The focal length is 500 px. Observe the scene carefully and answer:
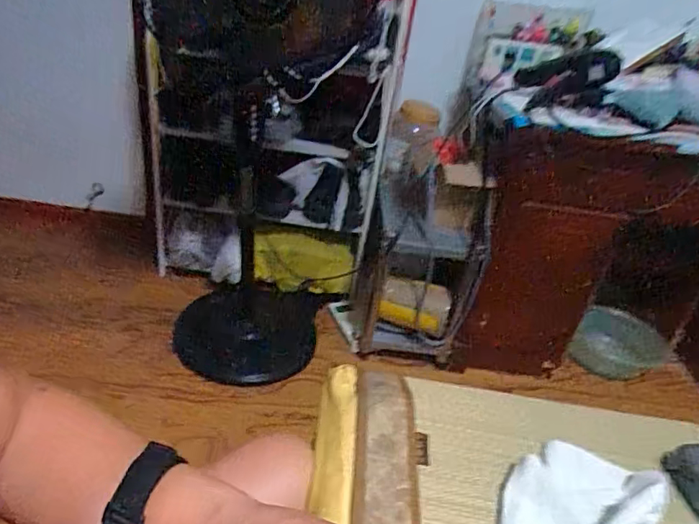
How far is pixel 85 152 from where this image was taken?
141.1cm

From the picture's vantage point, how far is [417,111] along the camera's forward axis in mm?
1410

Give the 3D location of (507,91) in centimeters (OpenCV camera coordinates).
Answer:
(37.1, -40.6, 124.0)

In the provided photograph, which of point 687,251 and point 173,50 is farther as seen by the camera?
point 687,251

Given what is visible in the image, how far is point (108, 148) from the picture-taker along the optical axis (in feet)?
4.474

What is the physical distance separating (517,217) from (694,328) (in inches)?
24.22

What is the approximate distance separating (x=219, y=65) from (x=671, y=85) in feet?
3.314

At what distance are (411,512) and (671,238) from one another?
3.365ft

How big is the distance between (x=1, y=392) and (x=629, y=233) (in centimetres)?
123.4

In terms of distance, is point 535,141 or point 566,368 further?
point 566,368

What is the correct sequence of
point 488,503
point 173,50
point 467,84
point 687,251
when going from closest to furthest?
point 488,503
point 173,50
point 687,251
point 467,84

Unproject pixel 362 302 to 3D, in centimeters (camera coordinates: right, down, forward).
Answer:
(3.4, 11.4, 143.1)

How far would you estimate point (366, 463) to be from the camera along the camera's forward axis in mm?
509

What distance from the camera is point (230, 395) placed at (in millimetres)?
1212

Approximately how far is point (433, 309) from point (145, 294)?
0.827 meters

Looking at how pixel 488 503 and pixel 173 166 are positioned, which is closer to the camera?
pixel 488 503

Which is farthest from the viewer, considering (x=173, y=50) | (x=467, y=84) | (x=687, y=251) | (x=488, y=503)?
(x=467, y=84)

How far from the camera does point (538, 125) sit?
3.623 feet

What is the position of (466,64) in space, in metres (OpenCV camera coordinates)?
(0.321, -0.548, 1.437)

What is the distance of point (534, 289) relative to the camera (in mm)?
1300

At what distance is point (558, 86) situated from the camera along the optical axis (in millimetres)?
1164

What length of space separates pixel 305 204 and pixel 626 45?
38.40 inches

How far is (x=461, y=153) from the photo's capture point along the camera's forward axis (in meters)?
1.293
